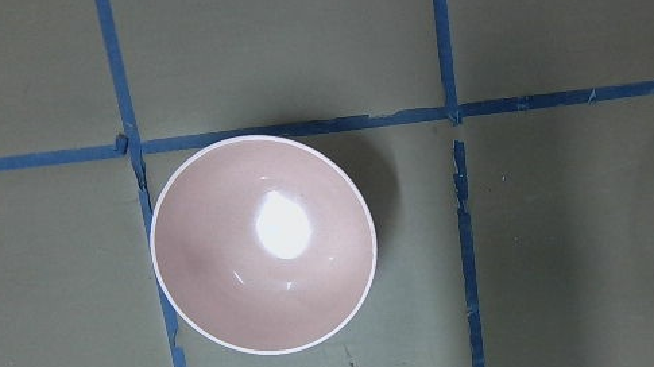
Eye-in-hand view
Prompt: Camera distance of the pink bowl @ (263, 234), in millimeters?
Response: 472 millimeters.

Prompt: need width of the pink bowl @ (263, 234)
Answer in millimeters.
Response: 147 millimeters.

